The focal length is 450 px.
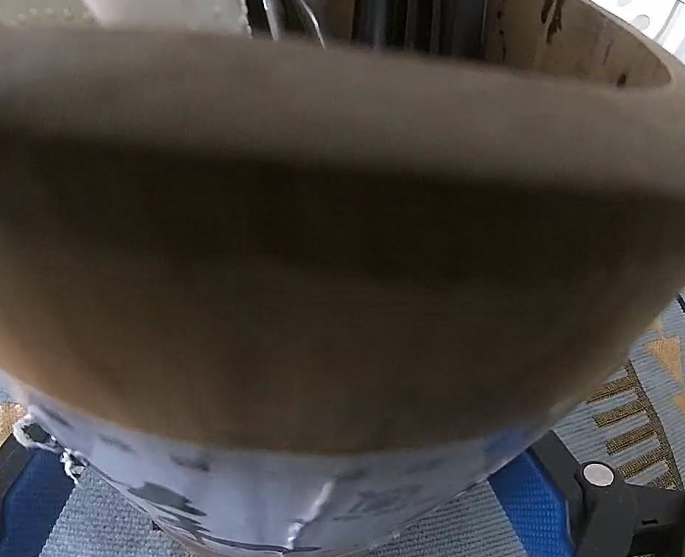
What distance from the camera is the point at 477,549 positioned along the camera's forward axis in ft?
0.793

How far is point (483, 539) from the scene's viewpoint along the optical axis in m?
0.245

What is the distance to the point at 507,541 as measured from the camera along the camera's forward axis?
9.55 inches

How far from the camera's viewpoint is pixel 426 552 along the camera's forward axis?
240 millimetres

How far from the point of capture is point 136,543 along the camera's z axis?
0.720ft

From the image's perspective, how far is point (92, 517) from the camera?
223 mm

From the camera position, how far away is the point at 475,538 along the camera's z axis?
0.245 m

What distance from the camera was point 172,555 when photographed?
0.721 ft

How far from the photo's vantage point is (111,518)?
0.226 meters
